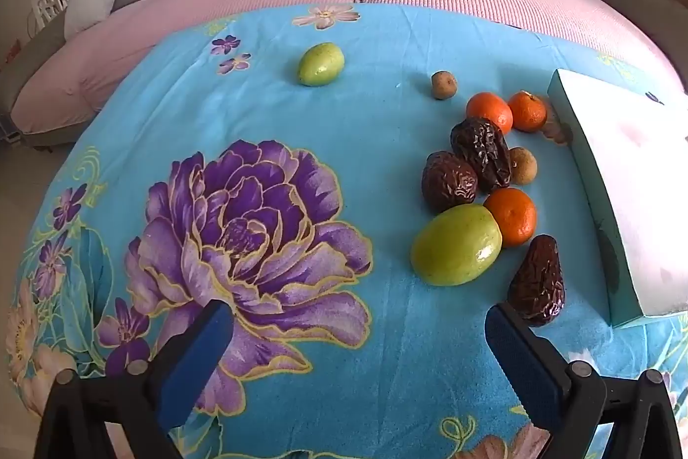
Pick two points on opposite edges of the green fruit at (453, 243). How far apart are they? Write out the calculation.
Physical size: about 3.7 cm
Edge pixels: (433, 219), (480, 274)
Apparent size = sqrt((480 - 433)^2 + (274 - 219)^2) = 72 px
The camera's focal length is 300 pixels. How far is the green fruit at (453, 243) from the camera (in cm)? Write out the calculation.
Distance from the camera = focal length * physical size / apparent size = 300 * 3.7 / 72 = 15.4 cm
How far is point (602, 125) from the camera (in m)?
0.18
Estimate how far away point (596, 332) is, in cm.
13.6
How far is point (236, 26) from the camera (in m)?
0.35
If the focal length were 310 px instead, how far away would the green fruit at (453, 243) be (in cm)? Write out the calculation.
Distance from the camera = focal length * physical size / apparent size = 310 * 3.7 / 72 = 15.9 cm
